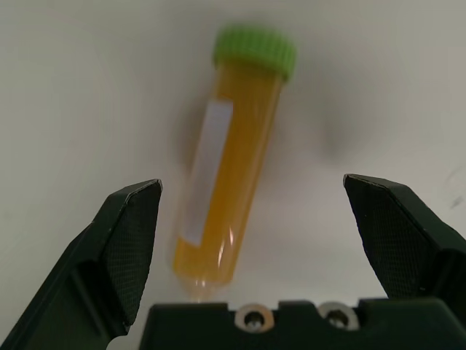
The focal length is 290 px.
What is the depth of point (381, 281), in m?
0.081
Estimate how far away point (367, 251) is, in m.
0.089
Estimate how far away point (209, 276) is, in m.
0.123
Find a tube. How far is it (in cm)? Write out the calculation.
Pixel: (234, 167)
Endpoints: (203, 286), (260, 28)
Size in the image = sqrt((260 - 203)^2 + (286 - 28)^2) = 264 px
Actual size ≈ 10.9 cm
Depth = focal length * actual size / size in the image = 290 * 10.9 / 264 = 12.0 cm
